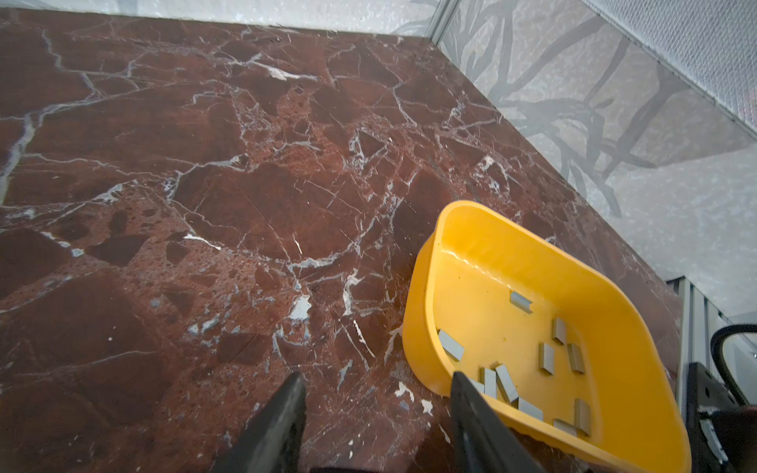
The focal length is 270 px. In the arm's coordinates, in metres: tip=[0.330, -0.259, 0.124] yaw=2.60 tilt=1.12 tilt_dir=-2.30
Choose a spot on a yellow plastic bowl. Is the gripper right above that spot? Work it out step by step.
Yellow plastic bowl: pixel (482, 258)
Spot straight below the gripper: (315, 414)
Error right in the picture ≈ 0.165 m
Error up in the picture ≈ 0.138 m
Picture right, in the arm's axes = (cos(yaw), sin(yaw)) = (cos(2.60), sin(2.60)) = (-0.857, 0.516)
Picture up, in the arm's axes = (-sin(yaw), cos(yaw)) = (-0.516, -0.857)
Move = error right × picture right + error up × picture up = 0.165 × (-0.857, 0.516) + 0.138 × (-0.516, -0.857) = (-0.213, -0.033) m
Goal = tip + move = (0.330, -0.259) + (-0.213, -0.033) = (0.117, -0.292) m
Length of the move = √((-0.213)² + (-0.033)²) = 0.216 m
Lined up (within 0.02 m)? 0.216 ≥ 0.02, so no
